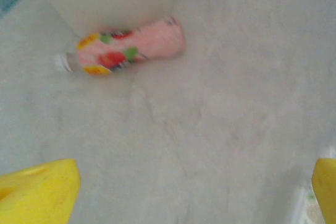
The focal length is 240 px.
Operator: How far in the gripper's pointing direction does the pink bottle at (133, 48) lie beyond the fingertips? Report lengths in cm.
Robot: 29.8 centimetres.
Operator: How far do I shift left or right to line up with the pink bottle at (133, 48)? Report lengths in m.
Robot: Left 0.096 metres.
